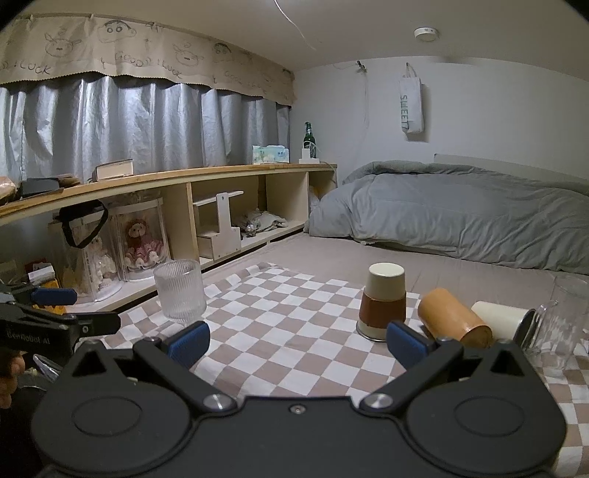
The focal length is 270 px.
Query: What's the camera depth reading for the white cup located at (503, 320) in m? Round it. Just the number.
Result: 0.29
Query: How far off is pixel (93, 317) from whoever took this picture in m? Round it. Just the number.
Result: 0.16
Query: I want to know how far pixel (252, 133) is from the camera. [m] Round it. Just the number.
Result: 1.35
